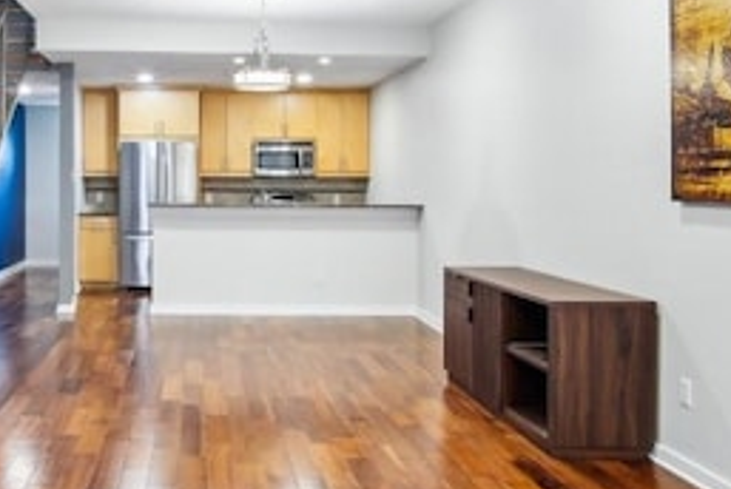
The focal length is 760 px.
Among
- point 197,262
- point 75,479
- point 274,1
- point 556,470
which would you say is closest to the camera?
point 75,479

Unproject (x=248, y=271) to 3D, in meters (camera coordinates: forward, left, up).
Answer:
(7.22, 1.16, -0.26)

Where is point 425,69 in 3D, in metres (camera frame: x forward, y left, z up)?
(7.07, -0.45, 1.57)

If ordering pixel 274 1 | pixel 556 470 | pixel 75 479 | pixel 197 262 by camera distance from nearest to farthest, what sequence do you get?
1. pixel 75 479
2. pixel 556 470
3. pixel 274 1
4. pixel 197 262

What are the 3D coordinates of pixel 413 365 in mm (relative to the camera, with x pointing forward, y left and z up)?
(5418, -252, -805)

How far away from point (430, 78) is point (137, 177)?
3.58 metres

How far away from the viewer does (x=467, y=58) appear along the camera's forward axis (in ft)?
19.6

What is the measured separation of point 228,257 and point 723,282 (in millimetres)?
4635

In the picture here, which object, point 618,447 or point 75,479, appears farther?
point 618,447

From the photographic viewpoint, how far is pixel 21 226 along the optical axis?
10020 mm

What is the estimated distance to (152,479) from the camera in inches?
119

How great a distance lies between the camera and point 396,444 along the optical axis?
3.72 m

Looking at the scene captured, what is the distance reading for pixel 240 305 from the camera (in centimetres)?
722

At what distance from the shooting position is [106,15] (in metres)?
5.86

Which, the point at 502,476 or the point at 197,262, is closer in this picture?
the point at 502,476

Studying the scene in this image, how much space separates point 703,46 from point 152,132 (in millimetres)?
6406

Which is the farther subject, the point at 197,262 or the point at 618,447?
the point at 197,262

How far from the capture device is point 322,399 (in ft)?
14.5

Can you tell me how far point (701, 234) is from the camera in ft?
11.5

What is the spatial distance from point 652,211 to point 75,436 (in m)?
2.82

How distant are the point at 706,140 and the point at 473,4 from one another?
2.83 m

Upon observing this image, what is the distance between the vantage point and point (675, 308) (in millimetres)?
3659

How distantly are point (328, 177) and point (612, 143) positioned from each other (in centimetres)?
522
